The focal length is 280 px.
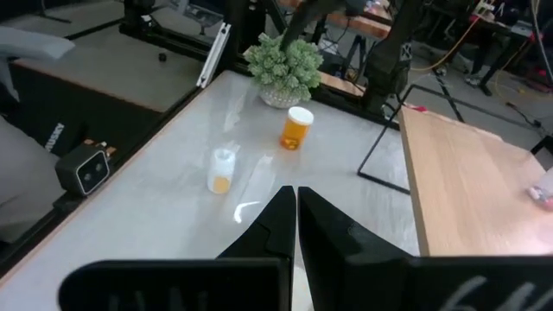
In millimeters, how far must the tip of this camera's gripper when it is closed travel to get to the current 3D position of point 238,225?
270

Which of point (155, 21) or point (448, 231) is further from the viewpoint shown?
point (155, 21)

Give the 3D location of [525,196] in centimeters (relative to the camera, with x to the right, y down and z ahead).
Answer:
(27.7, 4.7, 30.5)

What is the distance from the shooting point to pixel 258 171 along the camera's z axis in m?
0.448

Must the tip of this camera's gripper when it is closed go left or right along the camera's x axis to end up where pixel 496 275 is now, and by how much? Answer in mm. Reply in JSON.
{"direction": "right", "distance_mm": 17}

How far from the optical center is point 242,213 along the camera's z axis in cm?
37.8

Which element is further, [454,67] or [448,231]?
[454,67]

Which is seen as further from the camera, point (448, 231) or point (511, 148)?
point (511, 148)

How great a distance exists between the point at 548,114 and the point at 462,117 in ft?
4.866

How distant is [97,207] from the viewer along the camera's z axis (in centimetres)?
33.2

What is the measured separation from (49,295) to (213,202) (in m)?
0.189

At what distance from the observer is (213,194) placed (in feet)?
1.285

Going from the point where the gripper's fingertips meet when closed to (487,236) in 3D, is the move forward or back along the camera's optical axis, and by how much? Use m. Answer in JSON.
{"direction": "forward", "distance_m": 0.133}

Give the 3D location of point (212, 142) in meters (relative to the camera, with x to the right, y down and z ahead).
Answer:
(-0.104, -0.020, 0.472)

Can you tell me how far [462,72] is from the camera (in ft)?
12.994

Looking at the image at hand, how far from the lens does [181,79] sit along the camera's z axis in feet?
7.705

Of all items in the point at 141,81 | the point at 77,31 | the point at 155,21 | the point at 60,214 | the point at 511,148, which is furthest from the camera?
the point at 77,31

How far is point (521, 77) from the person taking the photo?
389.2 cm

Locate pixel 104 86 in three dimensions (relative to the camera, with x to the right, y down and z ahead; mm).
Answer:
(-1251, -494, 2040)

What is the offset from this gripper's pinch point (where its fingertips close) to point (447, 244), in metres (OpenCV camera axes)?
(0.129, 0.054, 0.114)

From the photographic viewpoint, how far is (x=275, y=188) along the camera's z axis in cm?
42.9

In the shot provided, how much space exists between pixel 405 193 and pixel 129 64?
98.22 inches

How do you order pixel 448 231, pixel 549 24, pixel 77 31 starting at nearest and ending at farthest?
pixel 448 231 < pixel 77 31 < pixel 549 24

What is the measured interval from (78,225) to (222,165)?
0.574ft

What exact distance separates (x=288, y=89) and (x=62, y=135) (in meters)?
0.819

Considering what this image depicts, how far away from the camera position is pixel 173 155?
0.427 metres

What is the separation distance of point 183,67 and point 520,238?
2.623m
